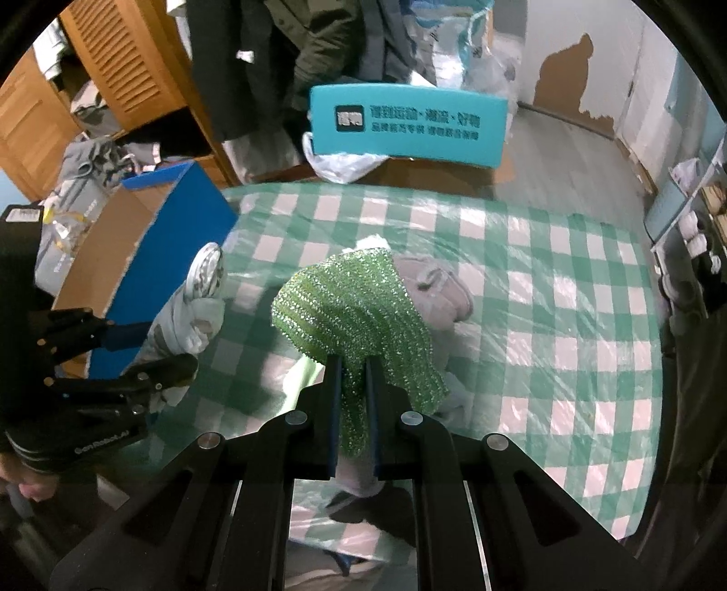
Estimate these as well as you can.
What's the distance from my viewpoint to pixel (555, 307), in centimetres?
Close to 25.3 centimetres.
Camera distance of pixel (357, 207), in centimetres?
About 33.7 centimetres from the camera.
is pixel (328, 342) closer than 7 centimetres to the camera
No.
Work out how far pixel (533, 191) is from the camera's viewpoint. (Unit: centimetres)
79.1 centimetres.
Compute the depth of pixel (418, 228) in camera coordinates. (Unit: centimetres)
Close to 31.6 centimetres.
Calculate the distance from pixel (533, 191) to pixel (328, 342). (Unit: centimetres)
It comes to 100.2 centimetres.
